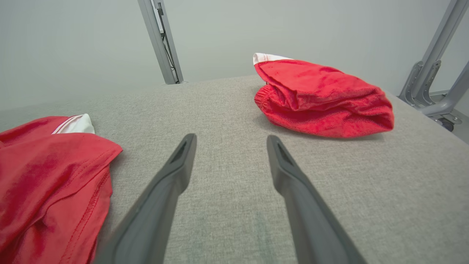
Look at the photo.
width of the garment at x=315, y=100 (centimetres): 14.6
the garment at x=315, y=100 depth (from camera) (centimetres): 19.2
